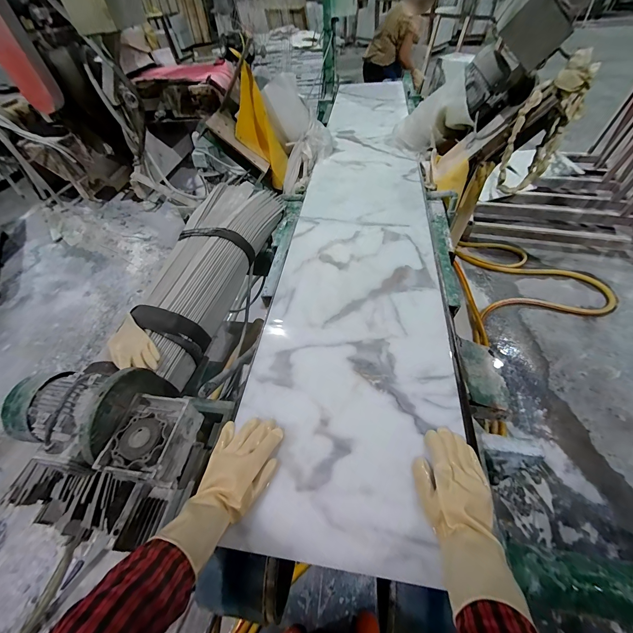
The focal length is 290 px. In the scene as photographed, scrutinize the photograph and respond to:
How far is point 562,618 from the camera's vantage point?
921mm

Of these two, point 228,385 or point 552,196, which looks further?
point 552,196

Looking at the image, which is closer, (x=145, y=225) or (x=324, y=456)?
(x=324, y=456)

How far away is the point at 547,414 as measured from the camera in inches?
52.41

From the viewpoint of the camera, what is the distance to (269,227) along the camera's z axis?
117.1 centimetres

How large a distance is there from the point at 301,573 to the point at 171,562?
0.918 metres

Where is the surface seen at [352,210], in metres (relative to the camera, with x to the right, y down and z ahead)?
(0.128, -0.389, 1.065)

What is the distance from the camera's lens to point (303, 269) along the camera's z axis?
889 mm

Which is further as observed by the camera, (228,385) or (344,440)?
(228,385)

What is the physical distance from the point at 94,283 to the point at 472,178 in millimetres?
2345

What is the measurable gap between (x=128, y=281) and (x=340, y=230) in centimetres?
171.3

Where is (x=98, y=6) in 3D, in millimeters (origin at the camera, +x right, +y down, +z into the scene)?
(-1252, -1781, 1652)

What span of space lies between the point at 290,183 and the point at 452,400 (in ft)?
3.882

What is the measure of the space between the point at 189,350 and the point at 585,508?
1538 millimetres

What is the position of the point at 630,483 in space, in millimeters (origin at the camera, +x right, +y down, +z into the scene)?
(1213, 646, 1151)

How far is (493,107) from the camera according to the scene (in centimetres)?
115.7

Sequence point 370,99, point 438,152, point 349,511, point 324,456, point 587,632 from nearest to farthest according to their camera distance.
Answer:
point 349,511
point 324,456
point 587,632
point 438,152
point 370,99

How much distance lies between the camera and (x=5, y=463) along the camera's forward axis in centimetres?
127.5

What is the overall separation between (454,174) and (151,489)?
1402 mm

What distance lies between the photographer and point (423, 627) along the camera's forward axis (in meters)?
0.439

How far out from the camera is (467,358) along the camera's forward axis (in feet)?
3.665

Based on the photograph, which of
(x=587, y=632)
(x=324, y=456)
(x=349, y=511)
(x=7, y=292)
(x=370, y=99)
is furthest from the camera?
(x=7, y=292)

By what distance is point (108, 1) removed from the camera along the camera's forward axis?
1.687 m
